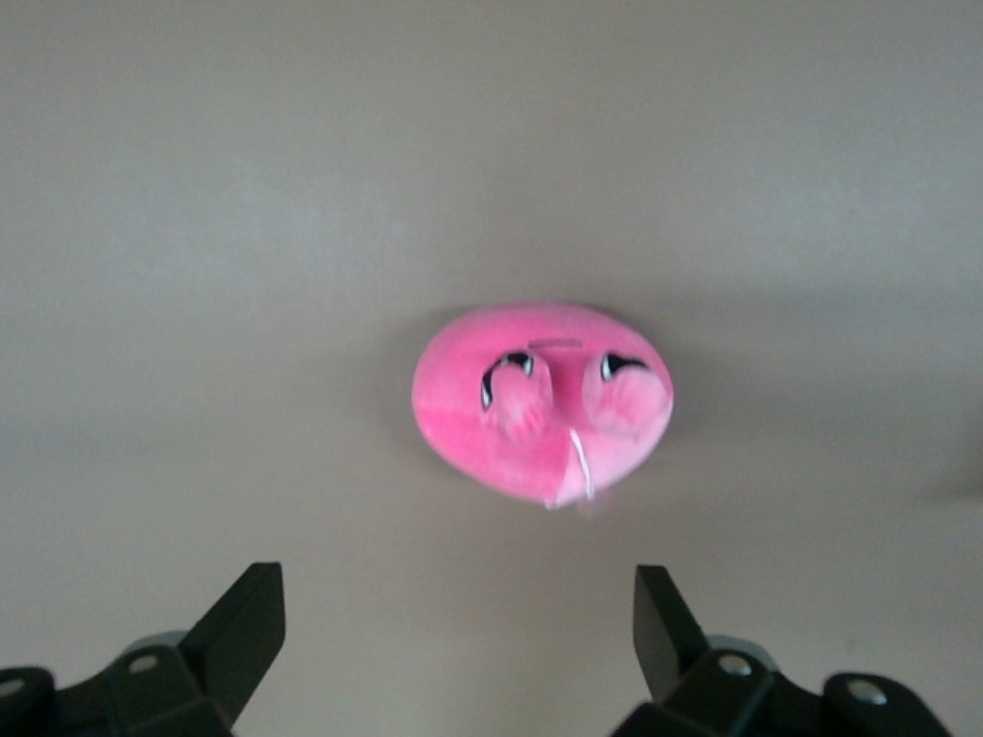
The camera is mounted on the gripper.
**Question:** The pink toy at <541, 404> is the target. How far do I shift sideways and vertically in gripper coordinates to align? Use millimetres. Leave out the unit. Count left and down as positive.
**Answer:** -36, -30

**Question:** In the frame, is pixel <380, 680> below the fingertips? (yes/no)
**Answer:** Yes.

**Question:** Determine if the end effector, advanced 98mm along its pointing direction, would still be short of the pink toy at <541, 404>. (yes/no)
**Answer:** Yes.

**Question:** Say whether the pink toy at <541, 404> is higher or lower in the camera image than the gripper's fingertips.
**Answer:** Higher.

